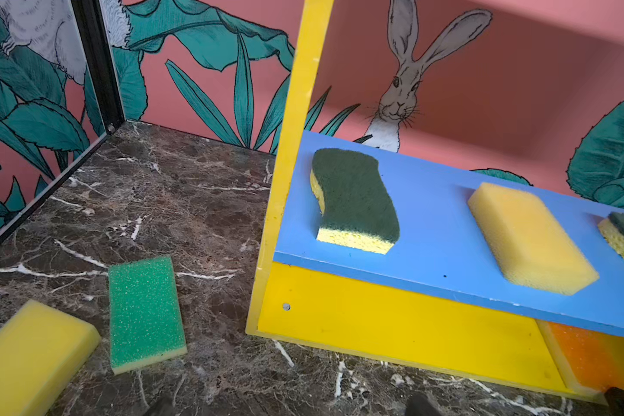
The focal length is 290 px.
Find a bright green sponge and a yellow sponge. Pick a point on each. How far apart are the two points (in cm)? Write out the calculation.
Bright green sponge: pixel (145, 313), depth ≈ 31.2 cm
Yellow sponge: pixel (11, 371), depth ≈ 24.7 cm
Gap in the image plane ≈ 8.9 cm
Depth gap = 31.2 − 24.7 = 6.5 cm
Total distance = √(gap in the image plane² + depth gap²) = √(8.9² + 6.5²) = 11.0 cm
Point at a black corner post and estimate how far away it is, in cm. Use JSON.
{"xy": [96, 61], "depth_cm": 51.6}
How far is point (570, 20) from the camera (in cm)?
43.2
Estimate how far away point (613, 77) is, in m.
0.47
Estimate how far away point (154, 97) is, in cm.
57.2
